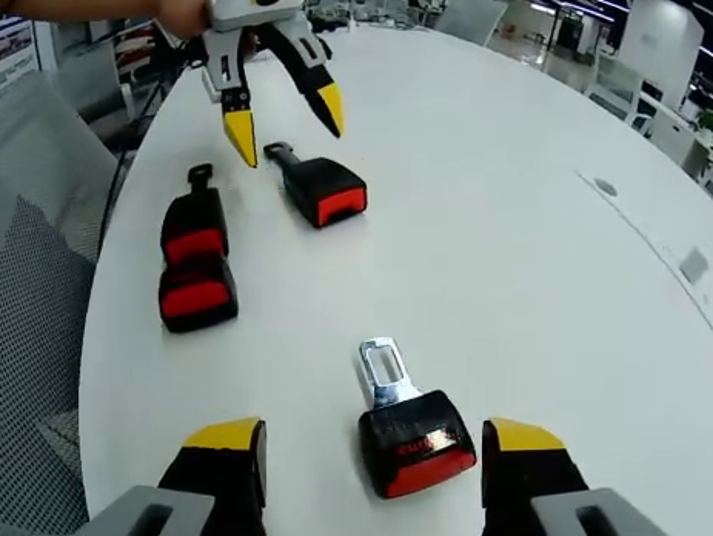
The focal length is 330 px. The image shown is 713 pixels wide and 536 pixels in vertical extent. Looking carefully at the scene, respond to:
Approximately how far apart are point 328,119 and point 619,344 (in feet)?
1.085

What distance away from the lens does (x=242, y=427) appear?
3.60 inches

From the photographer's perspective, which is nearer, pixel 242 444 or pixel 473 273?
pixel 242 444

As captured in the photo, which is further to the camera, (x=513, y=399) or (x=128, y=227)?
(x=128, y=227)

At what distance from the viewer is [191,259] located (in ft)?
0.696

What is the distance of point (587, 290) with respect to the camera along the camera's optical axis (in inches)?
10.10

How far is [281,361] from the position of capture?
198 millimetres

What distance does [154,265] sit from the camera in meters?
0.244

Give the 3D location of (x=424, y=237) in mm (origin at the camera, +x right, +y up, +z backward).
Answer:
(60, 27, -285)

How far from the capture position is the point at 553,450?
7.2 centimetres

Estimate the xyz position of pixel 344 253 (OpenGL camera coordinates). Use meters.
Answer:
(-0.010, 0.012, -0.265)

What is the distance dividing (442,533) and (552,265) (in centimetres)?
25.2

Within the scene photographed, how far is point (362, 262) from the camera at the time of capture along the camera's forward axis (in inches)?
10.21

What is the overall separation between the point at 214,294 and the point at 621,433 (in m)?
0.309

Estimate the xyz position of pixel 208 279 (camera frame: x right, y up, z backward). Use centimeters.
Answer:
(-9.3, -0.6, -19.1)

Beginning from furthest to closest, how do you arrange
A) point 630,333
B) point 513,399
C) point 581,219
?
point 581,219, point 630,333, point 513,399

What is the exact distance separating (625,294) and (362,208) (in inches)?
11.48

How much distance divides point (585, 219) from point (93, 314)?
1.777 feet

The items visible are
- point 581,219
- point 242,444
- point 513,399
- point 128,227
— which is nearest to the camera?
point 242,444

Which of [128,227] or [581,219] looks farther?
[581,219]

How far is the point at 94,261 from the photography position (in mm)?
258

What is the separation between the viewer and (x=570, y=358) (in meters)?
0.207

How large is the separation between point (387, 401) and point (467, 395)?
0.056 m
